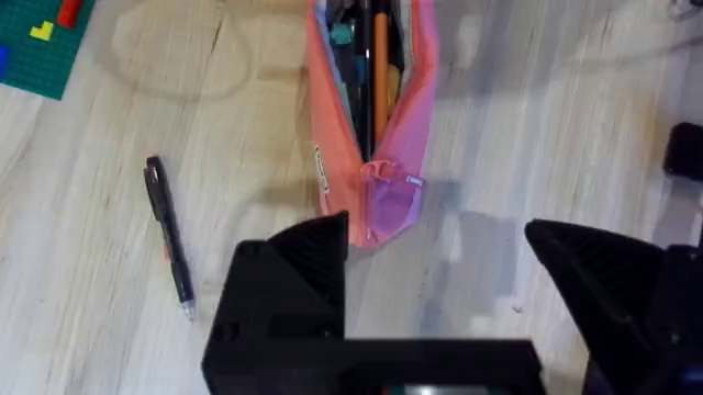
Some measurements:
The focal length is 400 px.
From the camera, how far is the surface at 441,241? Roughly is fine.
=> Roughly 0.34 m.
Find the depth of the surface at 439,292. Roughly is fine.
=> Roughly 0.34 m.
Depth of the surface at 80,236 from the viewer? Roughly is fine.
=> Roughly 0.35 m.
Please report the distance between the lens and the surface at 363,333. Roughly is fine.
=> Roughly 0.34 m.
Does the gap between the lens and the surface at 671,57 exceed 0.2 m? (yes/no)
=> Yes.
Is the gap between the camera and the surface at 77,266 smaller than 0.2 m? (yes/no)
=> No.
